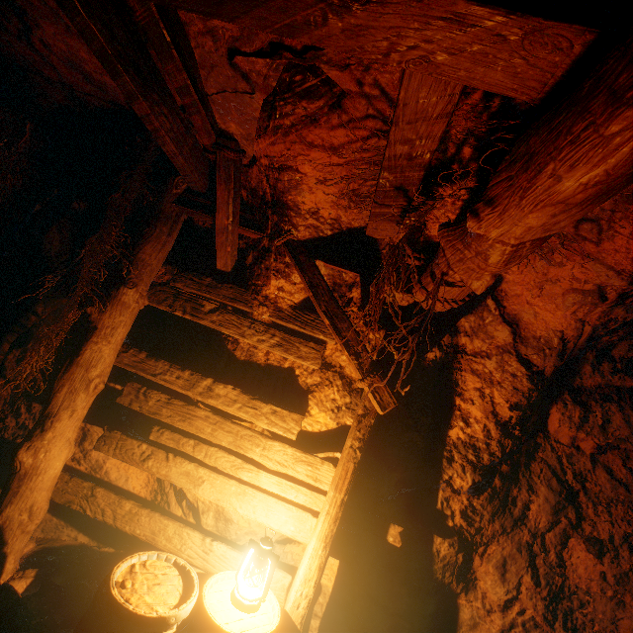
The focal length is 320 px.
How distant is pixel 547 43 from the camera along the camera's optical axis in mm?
1035

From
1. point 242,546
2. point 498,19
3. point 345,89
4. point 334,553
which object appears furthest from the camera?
point 242,546

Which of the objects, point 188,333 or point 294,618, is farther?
point 188,333

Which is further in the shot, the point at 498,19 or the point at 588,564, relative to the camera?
the point at 588,564

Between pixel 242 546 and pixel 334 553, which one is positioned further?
pixel 242 546

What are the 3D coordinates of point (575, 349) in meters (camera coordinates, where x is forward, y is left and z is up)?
(2.95, -2.41, -0.31)

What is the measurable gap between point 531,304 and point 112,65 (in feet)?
11.8

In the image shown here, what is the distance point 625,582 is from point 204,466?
4.18 m

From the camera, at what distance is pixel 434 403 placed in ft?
10.4

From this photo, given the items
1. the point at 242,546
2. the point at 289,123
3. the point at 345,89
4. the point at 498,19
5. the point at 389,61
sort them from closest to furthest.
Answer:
the point at 498,19 → the point at 389,61 → the point at 345,89 → the point at 289,123 → the point at 242,546

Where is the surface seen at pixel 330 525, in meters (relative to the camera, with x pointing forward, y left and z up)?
(2.64, -0.12, -1.74)

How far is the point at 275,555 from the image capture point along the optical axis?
236cm

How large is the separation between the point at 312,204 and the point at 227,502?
2835mm

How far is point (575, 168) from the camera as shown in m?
1.01

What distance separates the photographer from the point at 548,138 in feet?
3.46

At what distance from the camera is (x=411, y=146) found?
1803 millimetres

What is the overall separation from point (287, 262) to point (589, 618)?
14.5 ft

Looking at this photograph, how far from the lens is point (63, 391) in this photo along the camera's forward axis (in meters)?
2.88

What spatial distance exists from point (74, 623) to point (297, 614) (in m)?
1.89

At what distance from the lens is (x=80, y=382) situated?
2.93 m

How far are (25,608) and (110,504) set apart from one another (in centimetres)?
94

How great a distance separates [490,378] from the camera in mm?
3076

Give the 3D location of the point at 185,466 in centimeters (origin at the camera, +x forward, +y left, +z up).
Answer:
(304, 126, -144)
